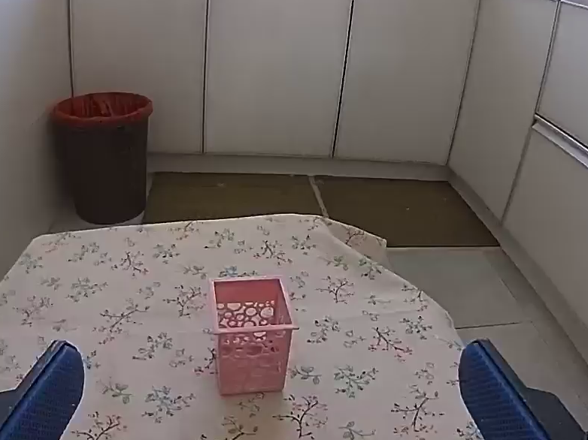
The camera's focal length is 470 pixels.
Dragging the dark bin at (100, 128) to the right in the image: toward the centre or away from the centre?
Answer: Toward the centre.
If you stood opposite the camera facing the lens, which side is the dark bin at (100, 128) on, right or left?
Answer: Right.
